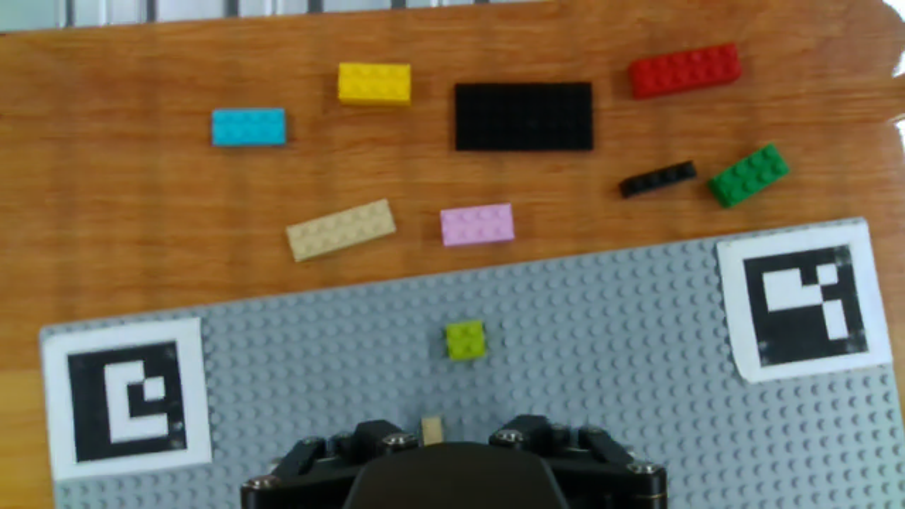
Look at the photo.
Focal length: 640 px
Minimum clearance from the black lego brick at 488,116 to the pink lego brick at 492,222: 2.6 centimeters
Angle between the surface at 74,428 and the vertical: 89 degrees
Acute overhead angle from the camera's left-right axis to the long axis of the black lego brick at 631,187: 15 degrees
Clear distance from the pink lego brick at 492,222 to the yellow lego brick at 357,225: 2.3 centimeters
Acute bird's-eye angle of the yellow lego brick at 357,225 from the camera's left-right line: 17 degrees
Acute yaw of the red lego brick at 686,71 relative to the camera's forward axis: 81 degrees
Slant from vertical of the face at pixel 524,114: 90 degrees
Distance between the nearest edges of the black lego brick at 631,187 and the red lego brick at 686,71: 3.2 centimeters
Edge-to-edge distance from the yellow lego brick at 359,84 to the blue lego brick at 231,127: 2.6 centimeters
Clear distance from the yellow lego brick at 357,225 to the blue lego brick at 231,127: 3.7 centimeters
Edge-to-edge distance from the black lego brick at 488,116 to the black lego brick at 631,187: 2.1 centimeters
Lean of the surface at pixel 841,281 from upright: 89 degrees
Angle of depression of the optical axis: 85 degrees
